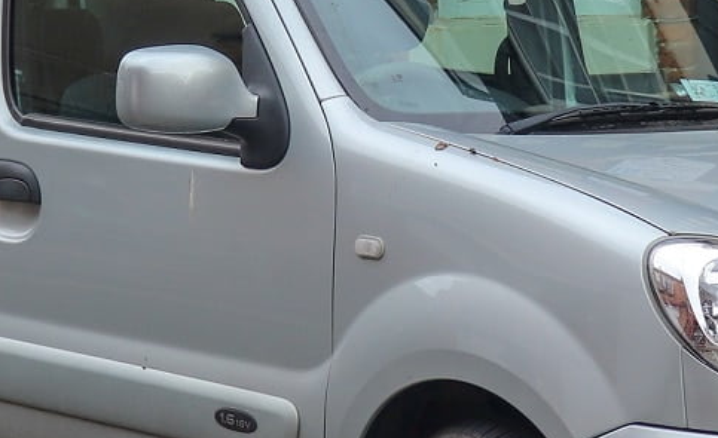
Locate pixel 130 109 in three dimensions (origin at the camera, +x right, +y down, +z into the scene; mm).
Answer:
(-478, -230, 5428)

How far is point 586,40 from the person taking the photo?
576 cm

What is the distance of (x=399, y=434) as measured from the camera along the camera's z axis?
539 cm

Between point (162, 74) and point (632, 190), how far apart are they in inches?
40.8

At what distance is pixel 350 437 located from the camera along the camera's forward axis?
534cm

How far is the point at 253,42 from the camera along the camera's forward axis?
5581 millimetres

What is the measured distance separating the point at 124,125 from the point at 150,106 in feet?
1.69

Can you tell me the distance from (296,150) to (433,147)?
0.34 meters

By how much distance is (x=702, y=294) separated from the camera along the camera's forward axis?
4.76 metres

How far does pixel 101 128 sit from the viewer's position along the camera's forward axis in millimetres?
5939

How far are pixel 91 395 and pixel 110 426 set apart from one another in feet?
0.28

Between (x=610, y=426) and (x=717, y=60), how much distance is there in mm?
1375

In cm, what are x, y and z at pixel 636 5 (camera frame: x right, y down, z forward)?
(64, -49, 593)

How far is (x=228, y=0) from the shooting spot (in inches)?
225

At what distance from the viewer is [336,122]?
5403mm

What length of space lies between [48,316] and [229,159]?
2.33 ft

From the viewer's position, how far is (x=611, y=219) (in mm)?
4890

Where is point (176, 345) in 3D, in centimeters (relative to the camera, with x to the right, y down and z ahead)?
(-40, 28, 571)

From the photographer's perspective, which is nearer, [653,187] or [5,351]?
[653,187]

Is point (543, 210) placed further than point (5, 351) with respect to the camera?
No
